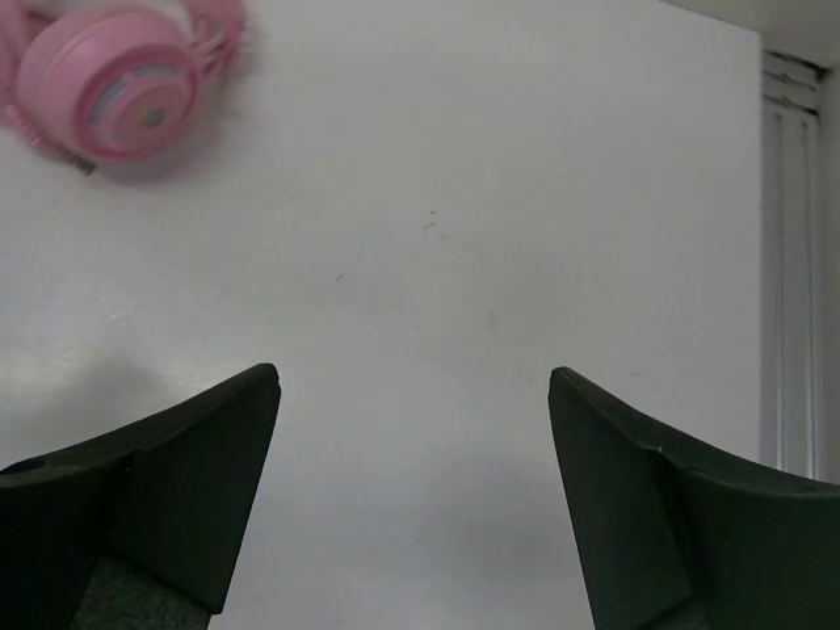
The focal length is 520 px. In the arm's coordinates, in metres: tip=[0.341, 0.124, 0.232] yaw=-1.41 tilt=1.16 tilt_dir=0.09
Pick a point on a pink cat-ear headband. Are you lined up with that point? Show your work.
Pink cat-ear headband: pixel (100, 85)
Spot straight below the gripper: (377, 424)
Gap right in the image ≈ -0.167 m
Gap up in the image ≈ 0.179 m
Image right, in the arm's axes = (cos(yaw), sin(yaw)) = (cos(-1.41), sin(-1.41)) = (0.160, -0.987)
Image up, in the arm's axes = (-sin(yaw), cos(yaw)) = (0.987, 0.160)
Move = gap right · image right + gap up · image up = -0.167 · (0.160, -0.987) + 0.179 · (0.987, 0.160) = (0.150, 0.193) m
Target = tip + move = (0.341, 0.124) + (0.150, 0.193) = (0.491, 0.317) m
Distance to move = √(0.150² + 0.193²) = 0.244 m
Lined up (within 0.02 m)? 0.244 ≥ 0.02, so no
